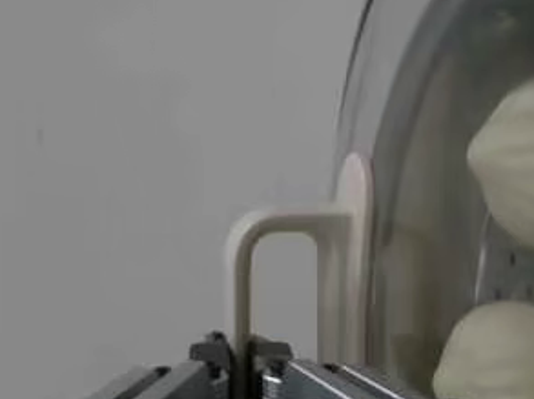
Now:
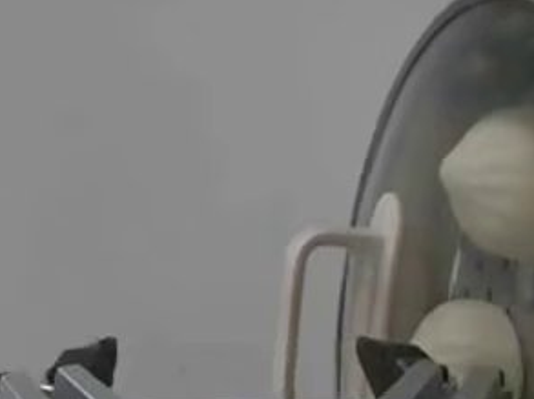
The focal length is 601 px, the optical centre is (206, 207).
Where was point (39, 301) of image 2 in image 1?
[16, 328]
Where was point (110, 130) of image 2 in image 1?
[83, 134]
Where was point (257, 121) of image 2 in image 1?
[243, 114]
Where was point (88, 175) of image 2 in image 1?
[62, 185]
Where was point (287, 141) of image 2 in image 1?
[276, 133]
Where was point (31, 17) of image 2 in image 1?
out of view
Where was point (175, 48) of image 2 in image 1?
[149, 40]
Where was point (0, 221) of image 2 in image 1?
out of view
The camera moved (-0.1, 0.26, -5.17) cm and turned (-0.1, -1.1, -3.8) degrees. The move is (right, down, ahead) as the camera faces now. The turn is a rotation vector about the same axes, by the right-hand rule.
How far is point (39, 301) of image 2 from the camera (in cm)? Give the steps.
Same point in image 1: (16, 328)
Lens distortion: small
With the camera's turn undone = (16, 328) rotated by (0.1, 1.1, 3.8) degrees = (21, 314)
Shift in x = 21 - 39 = -18 px
Pixels from centre = 21 - 206 = -185 px
Depth = (focal length * move right - pixels from centre * move ahead) / shift = (601 * (-0.1) - (-185) * (-5.17)) / (-18) = (-60.1 - 956.45) / (-18) = -1016.55 / (-18) = 56.5 cm
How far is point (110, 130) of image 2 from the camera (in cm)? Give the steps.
Same point in image 1: (83, 134)
Lens distortion: small
With the camera's turn undone = (83, 134) rotated by (0.1, 1.1, 3.8) degrees = (100, 126)
Shift in x = 100 - 110 = -10 px
Pixels from centre = 100 - 206 = -106 px
Depth = (focal length * move right - pixels from centre * move ahead) / shift = (601 * (-0.1) - (-106) * (-5.17)) / (-10) = (-60.1 - 548.02) / (-10) = -608.12 / (-10) = 60.8 cm
